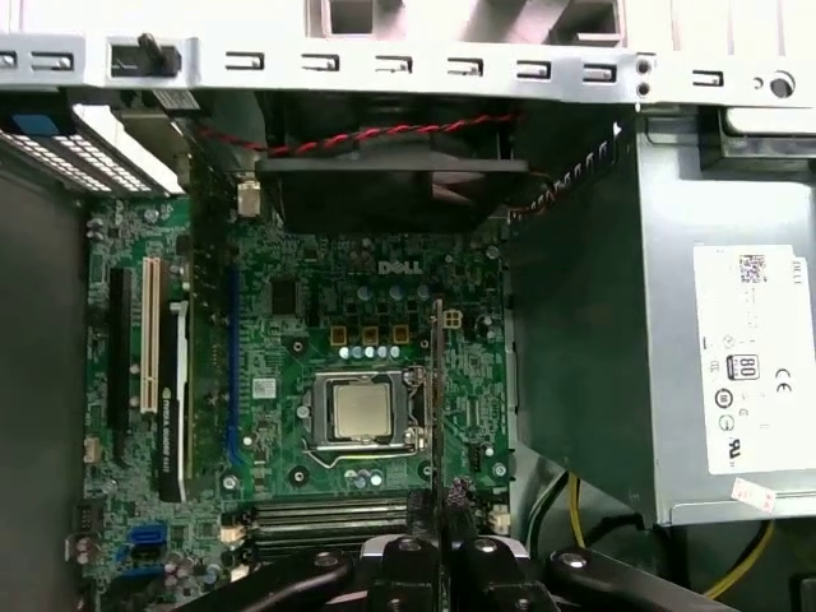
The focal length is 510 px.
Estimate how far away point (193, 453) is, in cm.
22.2
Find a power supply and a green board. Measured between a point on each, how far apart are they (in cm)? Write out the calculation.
Power supply: pixel (714, 318), depth ≈ 17.4 cm
Green board: pixel (276, 287), depth ≈ 29.9 cm
Gap across the image ≈ 18.5 cm
Depth gap = 29.9 - 17.4 = 12.5 cm
Distance = √(gap across the image² + depth gap²) = √(18.5² + 12.5²) = 22.3 cm
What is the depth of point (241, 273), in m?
0.30
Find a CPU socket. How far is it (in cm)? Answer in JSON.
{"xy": [361, 411], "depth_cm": 29.4}
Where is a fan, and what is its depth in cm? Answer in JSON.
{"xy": [383, 179], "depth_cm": 18.1}
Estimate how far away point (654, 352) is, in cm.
17.1
